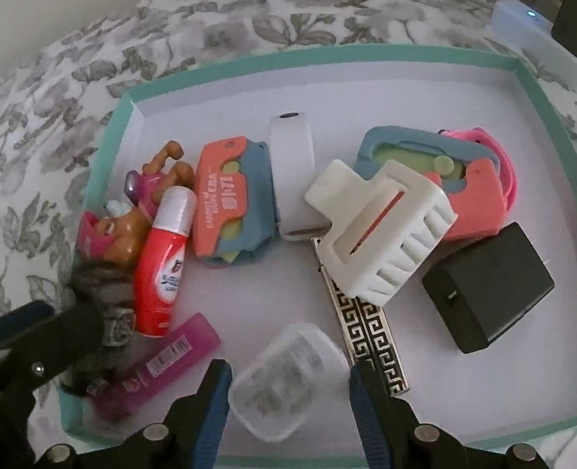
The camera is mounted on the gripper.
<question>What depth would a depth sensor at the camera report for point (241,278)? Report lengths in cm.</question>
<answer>Around 17.1 cm</answer>
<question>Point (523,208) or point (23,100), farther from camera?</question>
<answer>Point (23,100)</answer>
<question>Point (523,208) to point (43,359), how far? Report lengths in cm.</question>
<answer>Around 23.7 cm</answer>
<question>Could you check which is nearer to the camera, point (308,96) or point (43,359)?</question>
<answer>Point (43,359)</answer>
